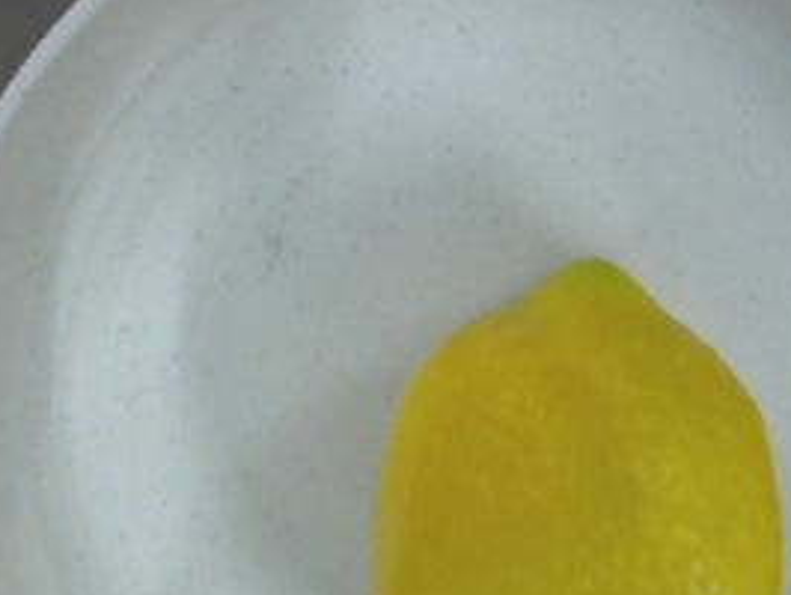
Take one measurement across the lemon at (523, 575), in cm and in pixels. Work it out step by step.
Actual size ≈ 5.8 cm
Endpoints: (374, 570), (781, 585)
Size in the image = √((781 - 374)² + (585 - 570)²) = 407 px
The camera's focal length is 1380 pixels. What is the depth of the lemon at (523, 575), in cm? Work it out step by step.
Distance from the camera = focal length · actual size / size in the image = 1380 · 5.8 / 407 = 19.7 cm
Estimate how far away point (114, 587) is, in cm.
23.5
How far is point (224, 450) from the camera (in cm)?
23.7
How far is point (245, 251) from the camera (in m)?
0.23
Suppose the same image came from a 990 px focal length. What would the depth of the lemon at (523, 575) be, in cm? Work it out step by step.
Distance from the camera = focal length · actual size / size in the image = 990 · 5.8 / 407 = 14.1 cm
